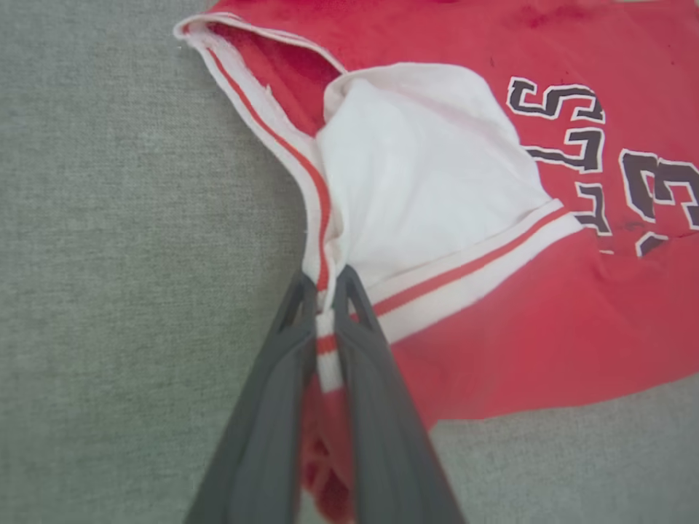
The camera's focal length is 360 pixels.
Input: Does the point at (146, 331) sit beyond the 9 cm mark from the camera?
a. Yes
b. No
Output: a
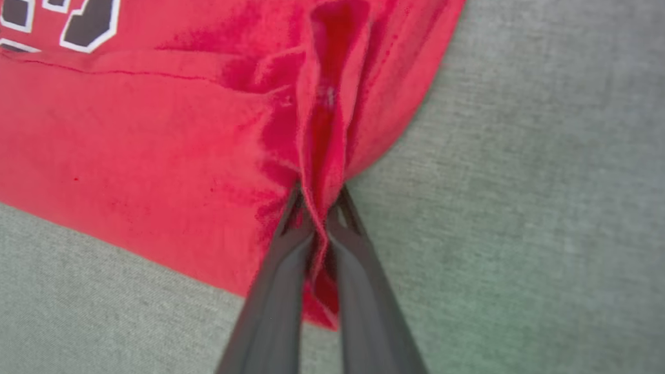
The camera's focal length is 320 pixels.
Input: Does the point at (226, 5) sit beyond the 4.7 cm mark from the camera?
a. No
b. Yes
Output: b
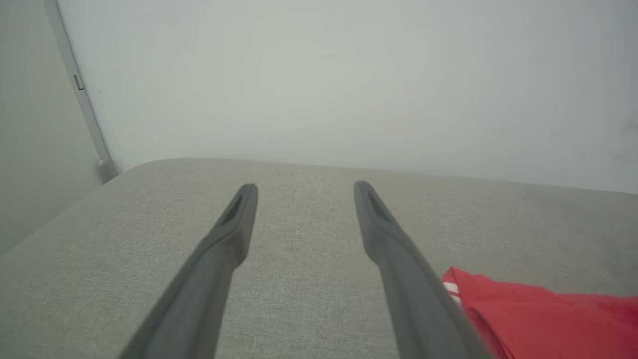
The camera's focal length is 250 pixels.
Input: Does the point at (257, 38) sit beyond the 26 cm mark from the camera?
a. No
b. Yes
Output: b
